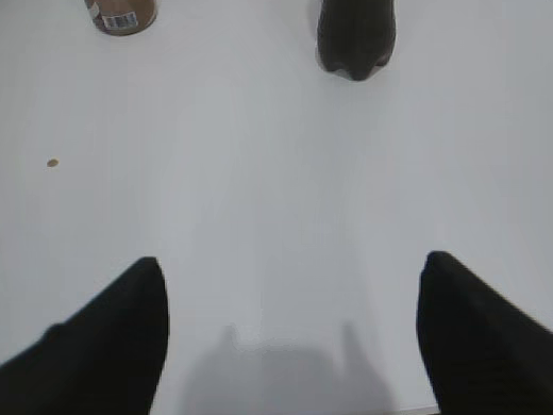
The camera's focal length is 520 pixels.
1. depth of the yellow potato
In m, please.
No yellow potato visible
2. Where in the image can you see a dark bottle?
[356, 11]
